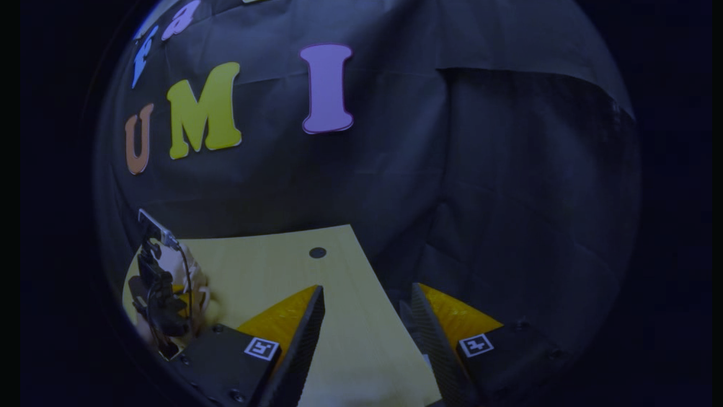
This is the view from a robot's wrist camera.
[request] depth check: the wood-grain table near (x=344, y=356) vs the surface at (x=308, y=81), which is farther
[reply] surface at (x=308, y=81)
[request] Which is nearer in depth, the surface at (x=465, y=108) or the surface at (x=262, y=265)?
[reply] surface at (x=262, y=265)
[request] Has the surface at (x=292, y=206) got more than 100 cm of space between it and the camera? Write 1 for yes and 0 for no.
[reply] 0
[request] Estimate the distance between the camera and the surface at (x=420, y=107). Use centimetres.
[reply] 75.8
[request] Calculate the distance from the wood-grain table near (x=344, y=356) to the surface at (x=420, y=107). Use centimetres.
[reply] 88.6
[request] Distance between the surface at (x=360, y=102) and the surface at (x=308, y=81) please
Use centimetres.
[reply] 18.9
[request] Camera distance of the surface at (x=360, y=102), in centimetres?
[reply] 67.6
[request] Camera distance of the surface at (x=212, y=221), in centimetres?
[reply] 72.8
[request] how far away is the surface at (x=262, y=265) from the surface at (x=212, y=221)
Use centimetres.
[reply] 31.4
